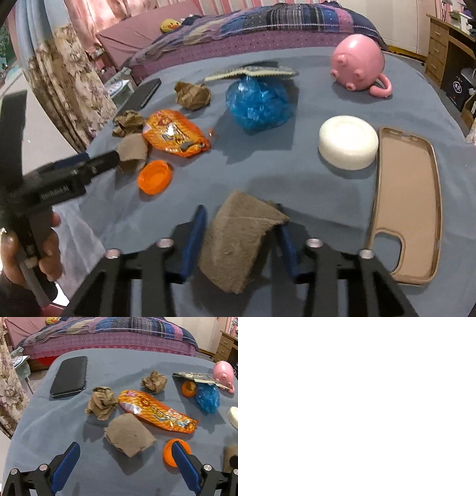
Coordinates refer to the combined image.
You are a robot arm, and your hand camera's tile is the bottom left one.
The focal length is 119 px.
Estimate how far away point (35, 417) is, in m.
0.179
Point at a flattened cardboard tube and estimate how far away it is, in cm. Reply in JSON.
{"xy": [129, 437], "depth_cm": 14.4}
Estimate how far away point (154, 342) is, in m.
0.960
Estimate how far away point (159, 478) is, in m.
0.128
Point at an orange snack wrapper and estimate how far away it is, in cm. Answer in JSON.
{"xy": [156, 411], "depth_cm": 19.4}
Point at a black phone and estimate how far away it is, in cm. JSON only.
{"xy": [70, 376], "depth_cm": 24.2}
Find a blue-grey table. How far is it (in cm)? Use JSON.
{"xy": [106, 490], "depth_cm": 11.7}
